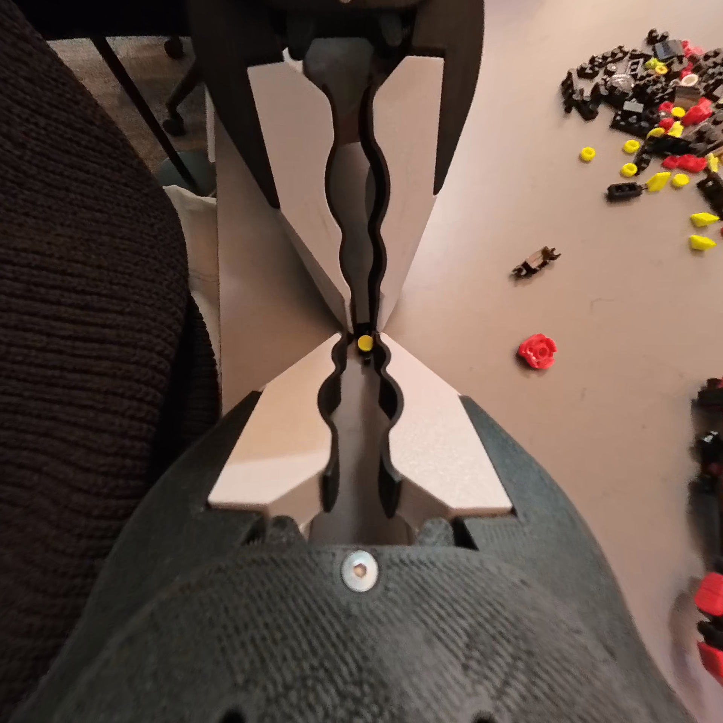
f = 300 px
How far away does the surface at (651, 18) sit from the point where this was shot in mm?
=> 230mm
Which is the closer of the two, the surface at (694, 653) or the surface at (230, 595)?
=> the surface at (230, 595)
how far away is the surface at (130, 148) from the camera in this shot
In mm, please.
=> 147mm
Does the surface at (294, 545) fall at a range of less than 100mm from the camera? Yes or no?
=> yes
Report the depth value at the surface at (457, 260). In mm, please.
=> 171mm
If I'm looking through this camera, how far away is the surface at (609, 96) in mm?
=> 202mm
Please give distance of the surface at (694, 653) from the surface at (294, 545). In mm, please.
=> 184mm
